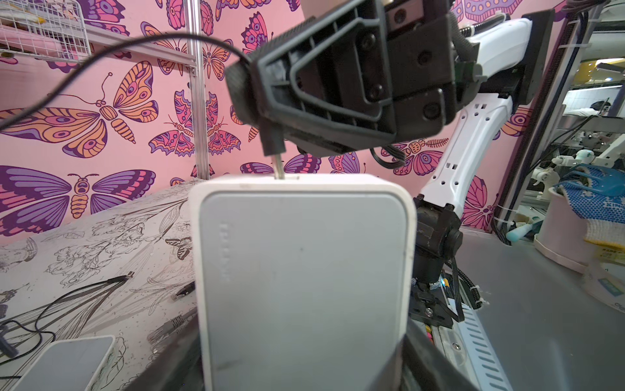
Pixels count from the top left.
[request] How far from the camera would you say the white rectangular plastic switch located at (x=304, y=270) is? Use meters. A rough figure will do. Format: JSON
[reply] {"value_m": 0.07}
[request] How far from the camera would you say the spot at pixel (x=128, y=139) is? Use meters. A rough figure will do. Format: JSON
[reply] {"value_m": 0.63}
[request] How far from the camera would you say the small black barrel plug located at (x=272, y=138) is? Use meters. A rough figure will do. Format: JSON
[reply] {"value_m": 0.08}
